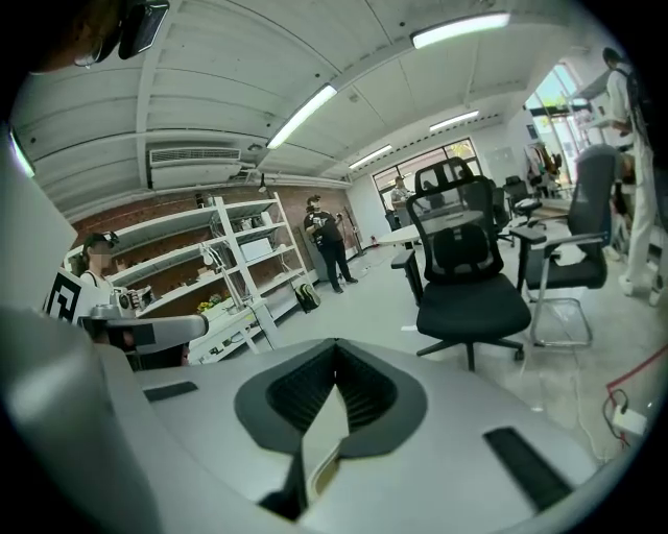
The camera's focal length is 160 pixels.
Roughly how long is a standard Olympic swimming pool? An Olympic swimming pool is 50 metres long.
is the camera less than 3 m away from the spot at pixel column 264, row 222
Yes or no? yes
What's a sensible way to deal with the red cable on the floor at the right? Move it carefully out of the walkway without yanking it, so that nobody trips and its connections aren't strained.
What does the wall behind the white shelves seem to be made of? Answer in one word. Brick
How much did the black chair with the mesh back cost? The photo doesn't show what the chair cost, so I can't tell.
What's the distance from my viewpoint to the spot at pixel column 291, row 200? 3.58 m
